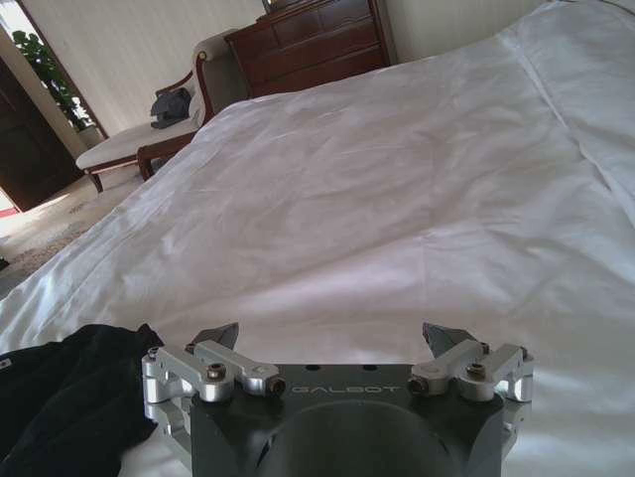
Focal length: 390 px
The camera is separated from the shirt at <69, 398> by forty-four centimetres.
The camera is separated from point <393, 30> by three hundred six centimetres.
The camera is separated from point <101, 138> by four hundred forty-nine centimetres.
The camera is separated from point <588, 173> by fifty-one centimetres.
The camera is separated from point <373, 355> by thirty-eight centimetres.
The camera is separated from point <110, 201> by three hundred forty-seven centimetres.
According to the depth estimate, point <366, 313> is forty-five centimetres from the camera.
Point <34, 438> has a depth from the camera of forty centimetres.
